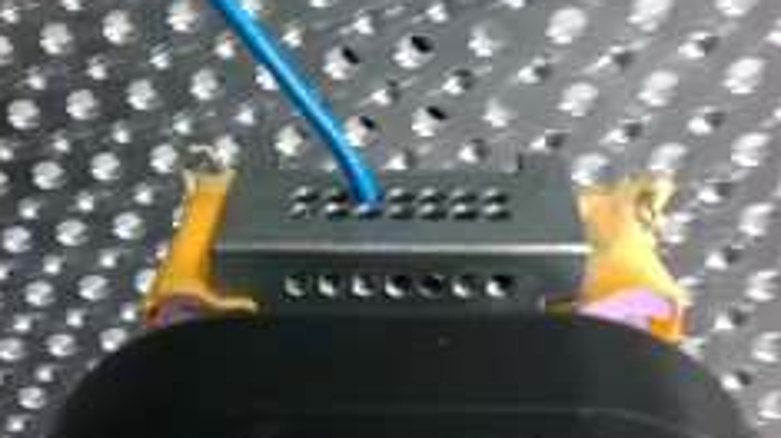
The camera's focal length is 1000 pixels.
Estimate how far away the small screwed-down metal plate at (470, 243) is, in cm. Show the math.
True size ≈ 4.0 cm
Edges: (217, 233), (583, 233)
Size in pixels = 583 - 217 = 366 px
Depth = focal length · true size / size in pixels = 1000 · 4.0 / 366 = 10.9 cm
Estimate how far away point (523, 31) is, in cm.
25.2
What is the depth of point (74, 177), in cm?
29.7
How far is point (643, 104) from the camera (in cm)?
25.4
